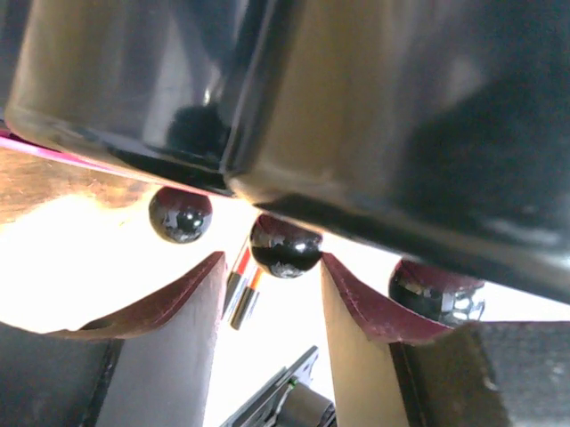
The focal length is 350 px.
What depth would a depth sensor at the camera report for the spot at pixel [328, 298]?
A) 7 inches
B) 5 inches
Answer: B)
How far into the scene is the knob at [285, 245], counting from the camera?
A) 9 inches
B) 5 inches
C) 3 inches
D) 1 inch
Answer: B)
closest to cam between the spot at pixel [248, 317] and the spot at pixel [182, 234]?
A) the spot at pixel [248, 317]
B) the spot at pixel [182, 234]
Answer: B)
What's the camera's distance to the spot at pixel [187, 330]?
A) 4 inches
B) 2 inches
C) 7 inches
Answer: A)
